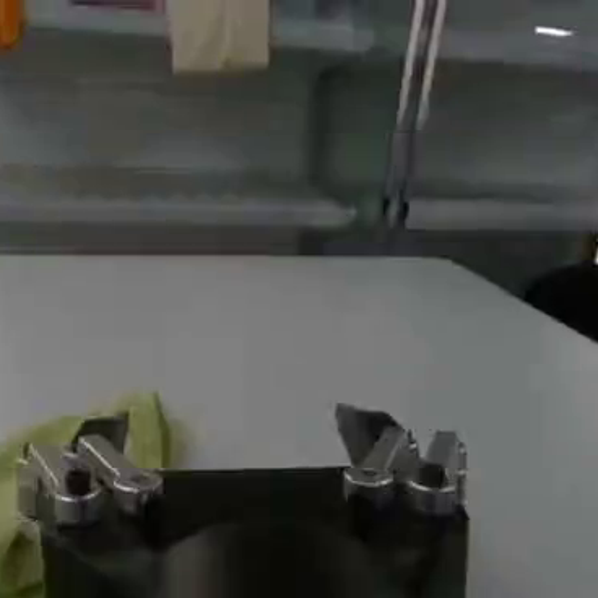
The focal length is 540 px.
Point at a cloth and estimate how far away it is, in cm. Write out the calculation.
Position in the image: (215, 28)
Endpoints: (169, 36), (268, 36)
Size in pixels = 268 - 169 = 99 px
True size ≈ 19.0 cm
Depth = focal length · true size / size in pixels = 540 · 19.0 / 99 = 103.6 cm
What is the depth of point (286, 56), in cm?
138.7
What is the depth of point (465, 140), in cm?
149.9
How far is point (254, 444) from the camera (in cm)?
31.2
